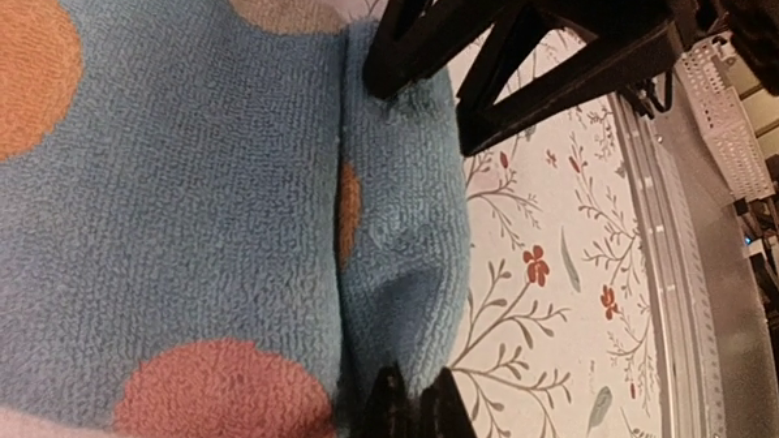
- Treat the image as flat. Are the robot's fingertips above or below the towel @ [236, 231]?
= below
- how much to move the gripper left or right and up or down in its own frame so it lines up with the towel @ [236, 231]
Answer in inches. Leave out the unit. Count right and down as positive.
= -1.5, -1.4
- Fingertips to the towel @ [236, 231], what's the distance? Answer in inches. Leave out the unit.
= 2.1
